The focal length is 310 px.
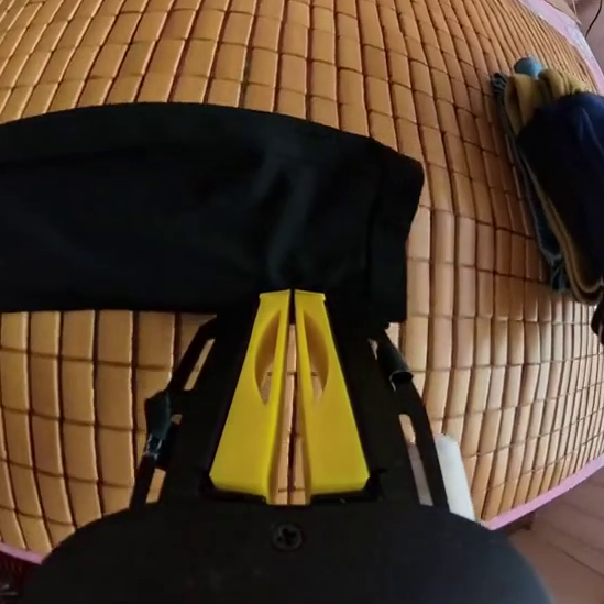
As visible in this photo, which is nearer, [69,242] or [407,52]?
[69,242]

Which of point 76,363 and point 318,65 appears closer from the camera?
point 76,363

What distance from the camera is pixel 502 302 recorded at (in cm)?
30.8

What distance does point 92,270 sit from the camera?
7.56 inches

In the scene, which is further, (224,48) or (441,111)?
(441,111)

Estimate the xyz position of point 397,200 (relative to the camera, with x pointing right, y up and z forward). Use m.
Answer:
(0.087, 0.090, 0.261)

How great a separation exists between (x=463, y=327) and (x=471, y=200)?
138 millimetres

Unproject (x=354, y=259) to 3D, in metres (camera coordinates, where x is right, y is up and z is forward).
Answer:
(0.043, 0.034, 0.245)

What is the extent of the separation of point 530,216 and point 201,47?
0.431 meters

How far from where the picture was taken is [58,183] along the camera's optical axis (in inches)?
7.27

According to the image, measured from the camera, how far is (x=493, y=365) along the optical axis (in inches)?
11.87

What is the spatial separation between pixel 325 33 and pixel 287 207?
234 mm

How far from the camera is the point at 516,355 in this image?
312 mm

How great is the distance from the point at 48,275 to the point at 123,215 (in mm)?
75

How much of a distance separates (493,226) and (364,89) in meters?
0.208

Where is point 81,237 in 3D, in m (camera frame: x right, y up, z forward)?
(-0.162, 0.047, 0.189)

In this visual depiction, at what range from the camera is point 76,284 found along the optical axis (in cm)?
19.0

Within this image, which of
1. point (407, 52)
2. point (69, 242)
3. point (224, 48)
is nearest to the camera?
point (69, 242)

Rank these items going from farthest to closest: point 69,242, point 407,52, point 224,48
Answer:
point 407,52 → point 224,48 → point 69,242

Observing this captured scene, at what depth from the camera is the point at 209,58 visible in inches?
9.13

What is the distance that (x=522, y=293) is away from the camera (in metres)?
0.320

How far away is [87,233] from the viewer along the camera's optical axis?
0.624 ft

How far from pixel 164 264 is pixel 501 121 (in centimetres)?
45.6
